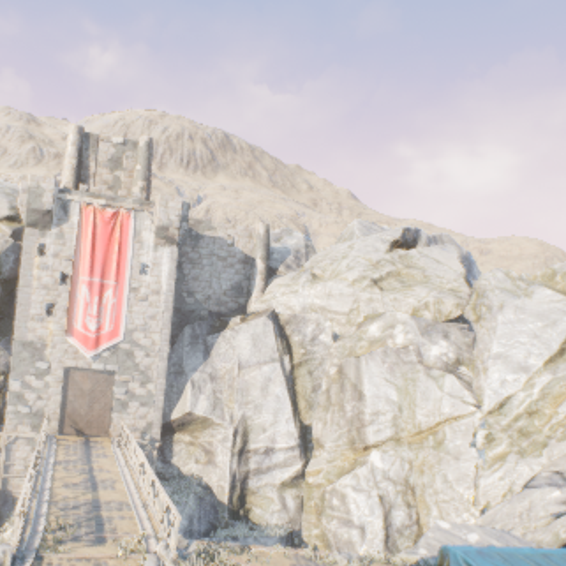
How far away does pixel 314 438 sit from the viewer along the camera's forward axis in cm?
3247

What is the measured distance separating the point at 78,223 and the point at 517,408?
24666 mm

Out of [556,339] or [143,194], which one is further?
[143,194]

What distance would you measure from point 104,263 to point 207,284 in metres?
7.69

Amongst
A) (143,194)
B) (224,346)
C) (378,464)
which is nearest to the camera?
(378,464)

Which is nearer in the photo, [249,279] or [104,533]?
[104,533]

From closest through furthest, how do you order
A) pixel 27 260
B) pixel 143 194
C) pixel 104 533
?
1. pixel 104 533
2. pixel 27 260
3. pixel 143 194

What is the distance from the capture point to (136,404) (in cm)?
3221

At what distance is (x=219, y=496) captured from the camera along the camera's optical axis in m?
30.8

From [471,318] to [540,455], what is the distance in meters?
9.37

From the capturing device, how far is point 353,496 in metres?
28.2

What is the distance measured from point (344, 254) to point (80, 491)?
81.9 ft

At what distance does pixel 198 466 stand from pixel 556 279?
72.0 ft

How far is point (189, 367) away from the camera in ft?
114

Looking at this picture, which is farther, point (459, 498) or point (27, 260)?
point (27, 260)

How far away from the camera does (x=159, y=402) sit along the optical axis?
107 ft

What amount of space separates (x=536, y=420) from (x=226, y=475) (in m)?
15.7

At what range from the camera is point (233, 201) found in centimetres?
8114

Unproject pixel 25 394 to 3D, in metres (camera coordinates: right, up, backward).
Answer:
(-14.76, -6.35, -29.91)

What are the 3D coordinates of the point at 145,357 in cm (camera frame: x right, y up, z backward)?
(-833, -447, -3263)

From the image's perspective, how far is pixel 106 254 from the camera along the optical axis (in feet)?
106

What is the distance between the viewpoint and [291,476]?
31.3 metres

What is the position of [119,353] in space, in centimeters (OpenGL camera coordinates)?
(-981, -421, -3208)
